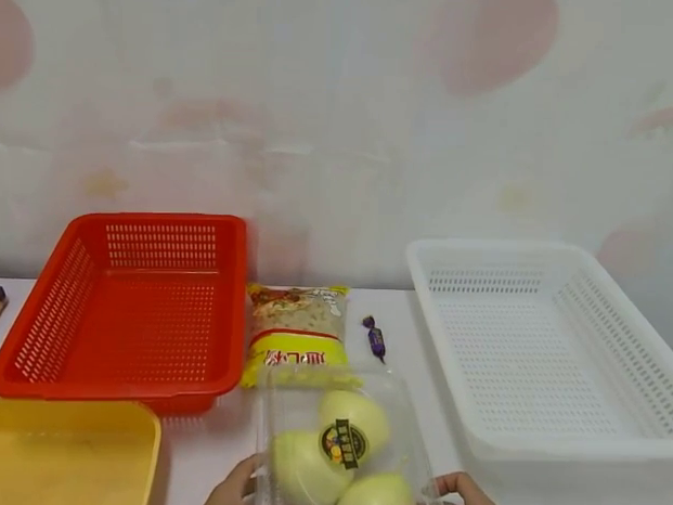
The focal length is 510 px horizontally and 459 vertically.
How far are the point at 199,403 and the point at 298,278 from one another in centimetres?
32.0

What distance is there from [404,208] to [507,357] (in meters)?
0.269

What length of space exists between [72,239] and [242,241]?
0.253m

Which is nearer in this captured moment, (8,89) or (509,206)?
(8,89)

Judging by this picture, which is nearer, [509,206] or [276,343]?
[276,343]

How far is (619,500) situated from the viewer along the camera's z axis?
0.618m

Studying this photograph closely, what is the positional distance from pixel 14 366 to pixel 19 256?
333 mm

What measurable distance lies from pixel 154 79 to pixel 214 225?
0.873 ft

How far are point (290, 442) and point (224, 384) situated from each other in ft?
0.302

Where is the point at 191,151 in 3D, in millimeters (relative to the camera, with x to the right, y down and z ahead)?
(-206, -159, 697)

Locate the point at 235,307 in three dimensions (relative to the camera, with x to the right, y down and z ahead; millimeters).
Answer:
(-128, 77, 639)

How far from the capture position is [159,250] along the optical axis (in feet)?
2.648

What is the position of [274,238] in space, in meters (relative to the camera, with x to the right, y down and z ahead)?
(-0.101, -0.026, 0.813)

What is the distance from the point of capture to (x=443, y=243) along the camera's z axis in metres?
0.776

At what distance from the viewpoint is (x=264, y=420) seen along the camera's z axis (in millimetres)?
545

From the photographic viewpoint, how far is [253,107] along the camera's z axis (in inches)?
25.60

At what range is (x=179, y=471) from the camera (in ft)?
1.857

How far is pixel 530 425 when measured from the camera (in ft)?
2.212

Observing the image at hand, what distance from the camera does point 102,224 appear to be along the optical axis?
0.755 m

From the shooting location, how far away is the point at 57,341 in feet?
2.094
